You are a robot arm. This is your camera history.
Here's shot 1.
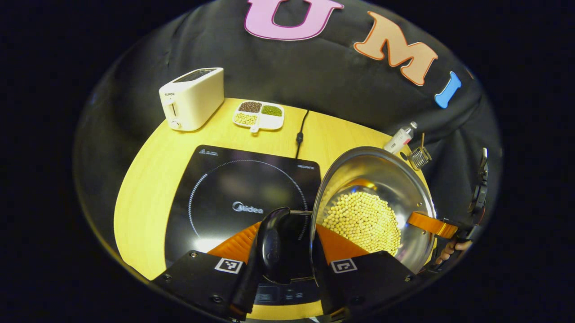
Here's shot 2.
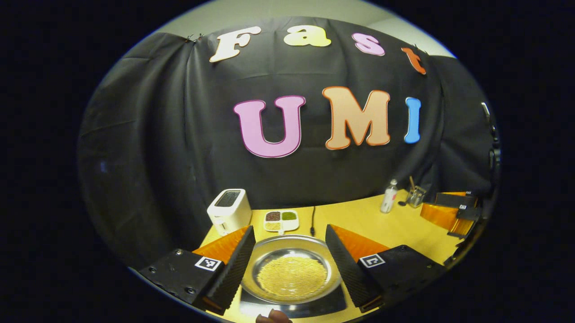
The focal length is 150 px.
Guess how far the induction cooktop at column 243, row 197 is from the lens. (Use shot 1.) 8.8 in
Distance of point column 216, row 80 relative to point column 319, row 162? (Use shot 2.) 26.3 in
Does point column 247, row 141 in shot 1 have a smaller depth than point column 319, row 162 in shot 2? Yes
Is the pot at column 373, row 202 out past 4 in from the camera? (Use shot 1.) Yes
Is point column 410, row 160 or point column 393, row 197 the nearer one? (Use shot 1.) Point column 393, row 197
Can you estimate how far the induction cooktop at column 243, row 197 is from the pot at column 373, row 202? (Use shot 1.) 9.2 in
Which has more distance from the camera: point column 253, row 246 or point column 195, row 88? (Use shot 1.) Point column 195, row 88
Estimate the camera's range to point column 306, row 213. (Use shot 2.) 25.9 in
